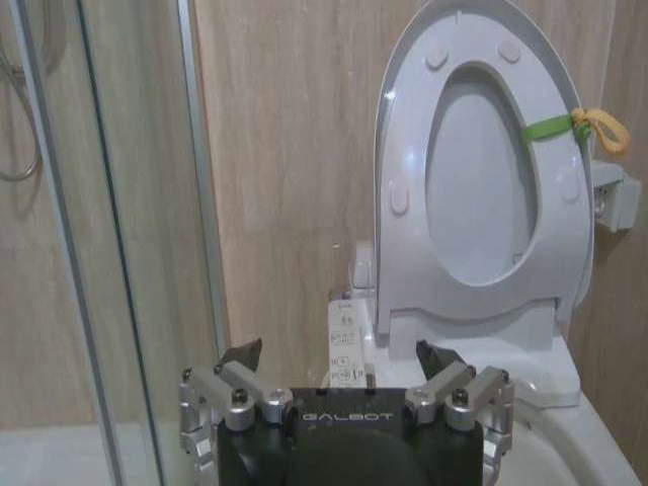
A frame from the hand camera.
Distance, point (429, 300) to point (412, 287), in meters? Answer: 0.033
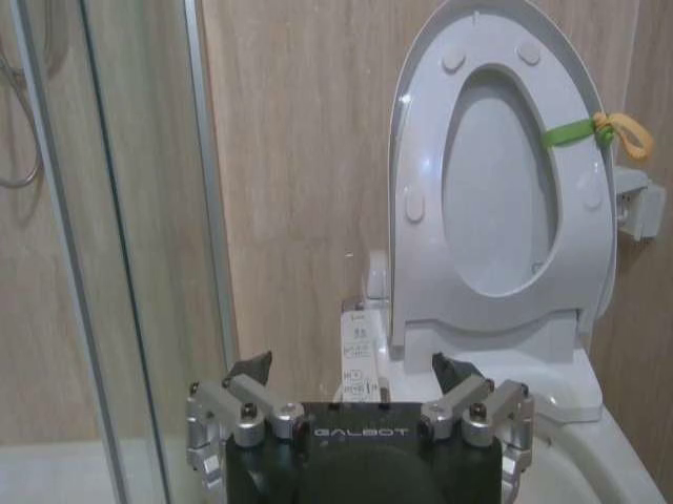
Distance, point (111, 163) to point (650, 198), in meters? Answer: 1.024
